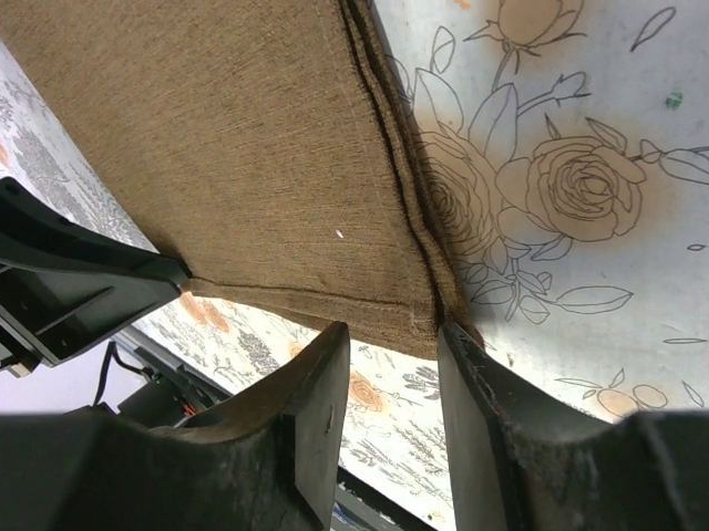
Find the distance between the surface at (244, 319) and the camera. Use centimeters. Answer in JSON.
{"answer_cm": 31.0}
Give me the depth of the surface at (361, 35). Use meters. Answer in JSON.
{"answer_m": 0.118}
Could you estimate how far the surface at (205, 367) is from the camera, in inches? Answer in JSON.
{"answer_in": 18.4}
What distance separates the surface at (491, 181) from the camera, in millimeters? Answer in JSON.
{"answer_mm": 118}
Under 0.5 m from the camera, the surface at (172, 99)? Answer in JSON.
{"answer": true}
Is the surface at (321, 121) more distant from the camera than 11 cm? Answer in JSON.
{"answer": true}
